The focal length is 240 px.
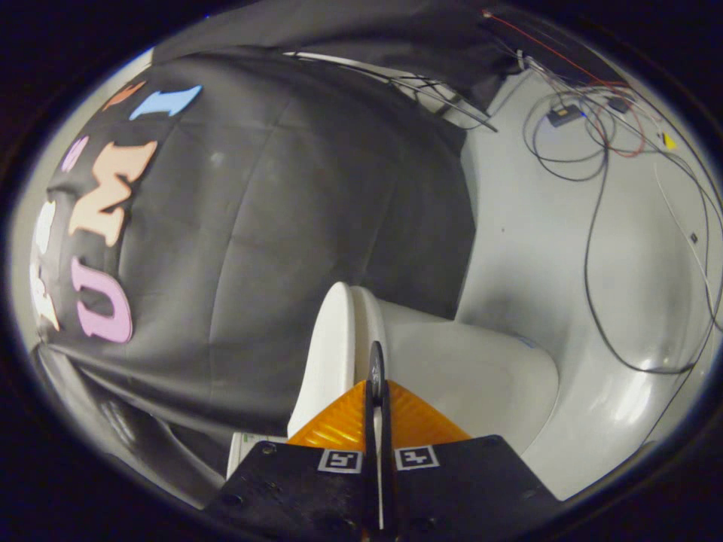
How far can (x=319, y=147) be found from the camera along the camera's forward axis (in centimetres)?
48.2

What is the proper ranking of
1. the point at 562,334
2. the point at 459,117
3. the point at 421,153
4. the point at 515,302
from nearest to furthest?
the point at 562,334 < the point at 515,302 < the point at 421,153 < the point at 459,117

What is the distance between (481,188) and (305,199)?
0.598 metres

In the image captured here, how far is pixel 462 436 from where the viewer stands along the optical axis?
2.73 inches

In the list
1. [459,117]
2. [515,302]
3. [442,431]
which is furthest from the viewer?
[459,117]

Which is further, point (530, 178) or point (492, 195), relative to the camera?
point (492, 195)

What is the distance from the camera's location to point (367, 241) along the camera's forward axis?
0.553 metres

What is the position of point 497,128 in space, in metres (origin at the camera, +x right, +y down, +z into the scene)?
(0.514, -0.652, 0.673)

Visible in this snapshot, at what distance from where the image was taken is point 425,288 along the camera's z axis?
62.3 cm

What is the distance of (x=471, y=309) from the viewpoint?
631mm

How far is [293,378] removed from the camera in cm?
56.6

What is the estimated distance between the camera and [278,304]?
1.726ft

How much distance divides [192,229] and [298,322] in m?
0.364

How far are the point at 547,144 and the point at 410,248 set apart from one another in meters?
0.555

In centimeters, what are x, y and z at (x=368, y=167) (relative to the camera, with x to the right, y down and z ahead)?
(1.3, -28.0, 52.4)

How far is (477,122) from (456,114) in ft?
0.888

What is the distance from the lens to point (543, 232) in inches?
17.59

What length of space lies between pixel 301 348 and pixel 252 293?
0.195 meters

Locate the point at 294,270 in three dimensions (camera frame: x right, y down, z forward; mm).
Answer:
(-148, -1, 520)

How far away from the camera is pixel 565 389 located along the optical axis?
0.272m

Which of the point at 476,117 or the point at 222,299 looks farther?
the point at 476,117

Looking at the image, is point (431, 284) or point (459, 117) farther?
point (459, 117)

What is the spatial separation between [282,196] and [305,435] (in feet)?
1.667
